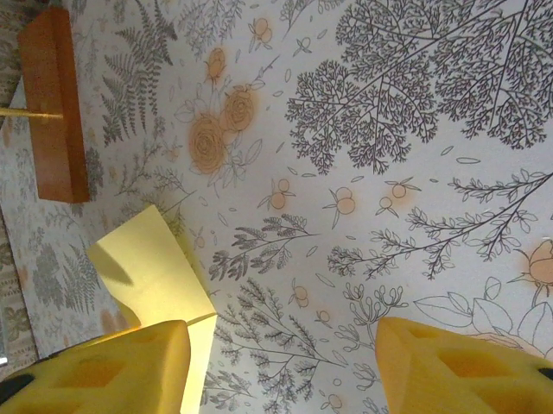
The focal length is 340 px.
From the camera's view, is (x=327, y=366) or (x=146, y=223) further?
(x=146, y=223)

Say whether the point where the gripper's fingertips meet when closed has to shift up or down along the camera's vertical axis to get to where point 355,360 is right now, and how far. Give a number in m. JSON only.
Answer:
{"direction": "down", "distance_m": 0.054}

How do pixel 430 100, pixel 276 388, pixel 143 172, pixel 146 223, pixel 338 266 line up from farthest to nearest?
pixel 143 172, pixel 146 223, pixel 276 388, pixel 338 266, pixel 430 100

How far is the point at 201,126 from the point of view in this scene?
0.25m

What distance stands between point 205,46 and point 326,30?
0.10 metres

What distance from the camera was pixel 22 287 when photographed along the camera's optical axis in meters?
0.64

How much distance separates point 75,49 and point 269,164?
303 millimetres

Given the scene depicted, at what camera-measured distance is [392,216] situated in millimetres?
170

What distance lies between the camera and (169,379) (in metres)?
0.08

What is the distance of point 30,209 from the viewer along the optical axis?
21.46 inches

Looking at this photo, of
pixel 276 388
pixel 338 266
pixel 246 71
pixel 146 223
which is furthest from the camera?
pixel 146 223

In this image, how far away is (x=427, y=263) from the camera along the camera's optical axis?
162 millimetres

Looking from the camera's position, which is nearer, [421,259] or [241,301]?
[421,259]

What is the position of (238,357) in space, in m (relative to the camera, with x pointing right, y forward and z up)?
(-0.031, 0.261, -0.117)

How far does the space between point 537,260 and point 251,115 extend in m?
0.17

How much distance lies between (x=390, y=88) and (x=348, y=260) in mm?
93

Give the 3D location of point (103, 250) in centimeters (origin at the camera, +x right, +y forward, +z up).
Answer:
(-15.2, 28.9, -3.8)

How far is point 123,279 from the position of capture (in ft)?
0.95

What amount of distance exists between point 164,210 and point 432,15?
24.3 centimetres

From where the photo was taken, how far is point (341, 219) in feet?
0.62

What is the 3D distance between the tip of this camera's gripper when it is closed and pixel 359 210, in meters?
0.10

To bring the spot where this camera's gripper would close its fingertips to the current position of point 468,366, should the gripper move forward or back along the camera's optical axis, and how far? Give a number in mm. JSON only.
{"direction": "back", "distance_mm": 21}

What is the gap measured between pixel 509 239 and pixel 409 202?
44 millimetres

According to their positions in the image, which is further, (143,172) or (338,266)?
(143,172)

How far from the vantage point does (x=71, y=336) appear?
1.643 ft

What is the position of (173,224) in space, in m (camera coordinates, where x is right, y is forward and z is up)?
(-0.092, 0.293, -0.016)

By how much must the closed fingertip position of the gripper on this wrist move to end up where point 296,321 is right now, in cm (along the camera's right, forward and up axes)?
(1.0, 12.6, -3.9)
